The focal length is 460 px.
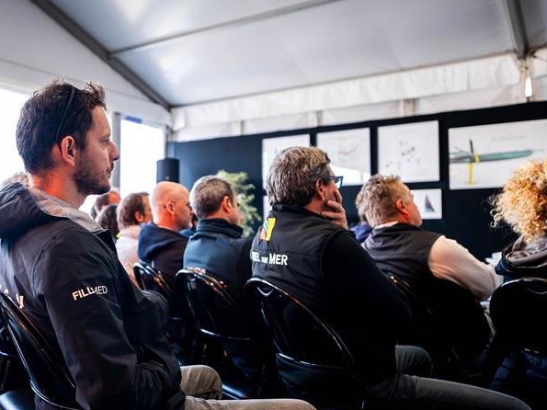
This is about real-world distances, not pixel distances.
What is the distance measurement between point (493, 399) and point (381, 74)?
17.6ft

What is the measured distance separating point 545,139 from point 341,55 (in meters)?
2.60

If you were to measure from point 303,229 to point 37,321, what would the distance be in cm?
79

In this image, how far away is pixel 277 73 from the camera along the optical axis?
6.57 meters

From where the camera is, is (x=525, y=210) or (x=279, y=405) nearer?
(x=279, y=405)

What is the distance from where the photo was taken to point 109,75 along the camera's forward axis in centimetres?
694

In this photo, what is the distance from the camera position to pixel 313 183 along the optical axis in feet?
5.21

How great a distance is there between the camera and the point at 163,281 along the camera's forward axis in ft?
7.12

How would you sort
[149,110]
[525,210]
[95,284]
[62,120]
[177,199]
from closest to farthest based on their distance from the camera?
[95,284]
[62,120]
[525,210]
[177,199]
[149,110]

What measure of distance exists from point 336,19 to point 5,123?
4.42m

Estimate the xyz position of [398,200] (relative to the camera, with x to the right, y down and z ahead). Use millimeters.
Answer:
(578, -20, 2137)

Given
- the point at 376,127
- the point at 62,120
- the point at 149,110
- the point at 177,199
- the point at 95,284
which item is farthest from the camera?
the point at 149,110

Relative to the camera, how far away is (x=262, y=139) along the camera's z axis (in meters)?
7.15

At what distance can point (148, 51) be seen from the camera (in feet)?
21.8

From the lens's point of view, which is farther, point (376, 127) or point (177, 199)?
point (376, 127)

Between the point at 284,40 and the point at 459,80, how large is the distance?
2.24m

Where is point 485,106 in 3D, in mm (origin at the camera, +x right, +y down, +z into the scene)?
(2602, -1213, 5664)

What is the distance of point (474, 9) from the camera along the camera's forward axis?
490cm

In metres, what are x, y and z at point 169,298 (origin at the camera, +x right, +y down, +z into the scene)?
(-0.50, 0.45, 2.20)

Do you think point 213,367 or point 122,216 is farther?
point 122,216

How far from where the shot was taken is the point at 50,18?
20.4 ft

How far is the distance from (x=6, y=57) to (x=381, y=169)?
499 centimetres

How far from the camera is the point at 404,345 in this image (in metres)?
1.92
